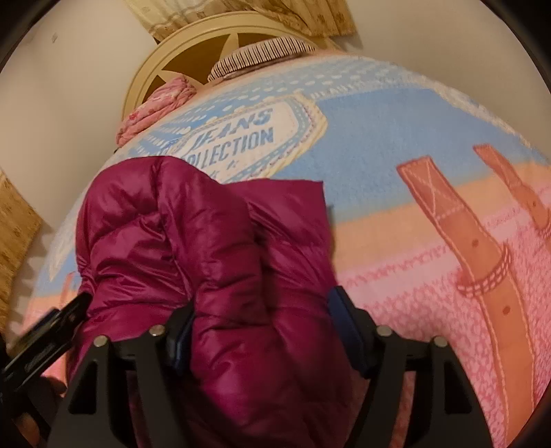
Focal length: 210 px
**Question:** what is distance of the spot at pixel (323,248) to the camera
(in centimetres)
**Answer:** 13.7cm

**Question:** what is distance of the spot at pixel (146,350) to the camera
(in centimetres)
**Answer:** 5.9cm

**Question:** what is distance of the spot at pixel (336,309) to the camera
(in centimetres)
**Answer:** 9.5cm

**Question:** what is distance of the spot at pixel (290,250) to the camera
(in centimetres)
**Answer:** 13.3cm

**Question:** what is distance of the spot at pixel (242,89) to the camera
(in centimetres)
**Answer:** 59.0cm

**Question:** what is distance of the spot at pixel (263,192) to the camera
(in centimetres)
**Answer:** 14.3cm

